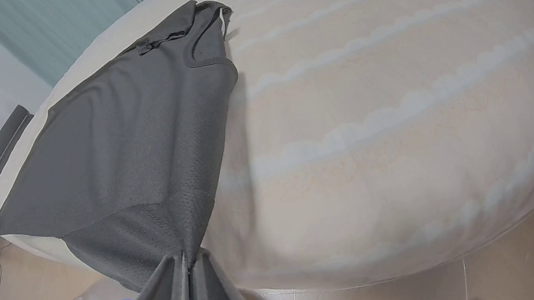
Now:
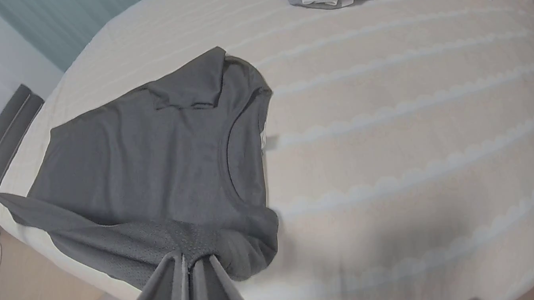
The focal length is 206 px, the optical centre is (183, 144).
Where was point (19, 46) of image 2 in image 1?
[14, 68]
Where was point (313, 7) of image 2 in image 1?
out of view
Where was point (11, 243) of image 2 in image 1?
[10, 262]
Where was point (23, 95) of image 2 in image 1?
[20, 116]
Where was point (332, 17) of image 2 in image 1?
out of view
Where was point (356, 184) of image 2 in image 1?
[324, 51]
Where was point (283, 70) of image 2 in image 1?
[244, 7]
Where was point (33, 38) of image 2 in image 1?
[28, 60]
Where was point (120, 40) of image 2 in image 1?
[107, 42]
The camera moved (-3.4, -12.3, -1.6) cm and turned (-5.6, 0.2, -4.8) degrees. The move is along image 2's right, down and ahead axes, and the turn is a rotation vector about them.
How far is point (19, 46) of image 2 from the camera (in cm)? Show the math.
Match in image 1: (14, 68)
Lens distortion: too large to triangulate
Depth ≈ 184.9 cm
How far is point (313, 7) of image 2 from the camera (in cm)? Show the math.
Match in image 1: out of view, so can't triangulate
Depth ≈ 30.7 cm
